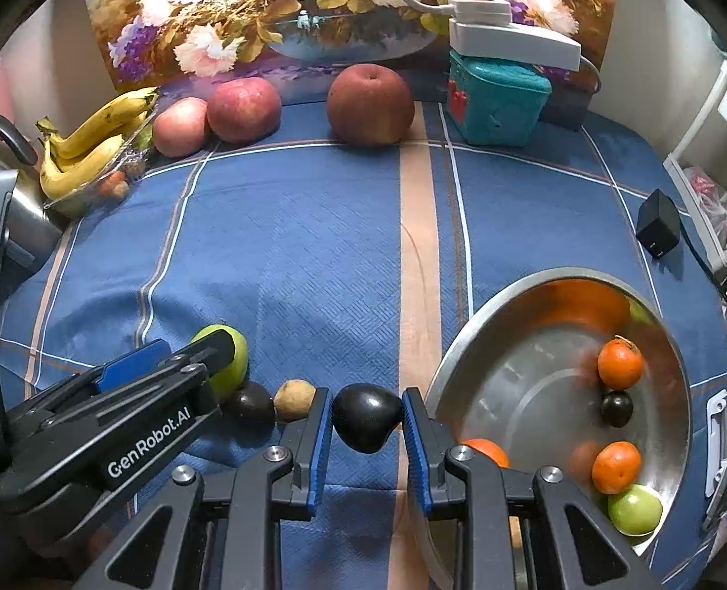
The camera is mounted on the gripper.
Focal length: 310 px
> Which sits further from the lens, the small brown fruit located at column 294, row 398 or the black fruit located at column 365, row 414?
The small brown fruit.
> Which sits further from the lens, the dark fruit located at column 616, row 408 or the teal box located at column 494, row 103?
The teal box.
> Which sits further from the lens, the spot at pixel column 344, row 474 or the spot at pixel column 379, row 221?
The spot at pixel column 379, row 221.
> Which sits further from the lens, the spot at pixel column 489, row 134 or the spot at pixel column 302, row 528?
The spot at pixel column 489, row 134.
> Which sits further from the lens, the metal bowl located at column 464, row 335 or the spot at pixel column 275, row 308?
The spot at pixel column 275, row 308.
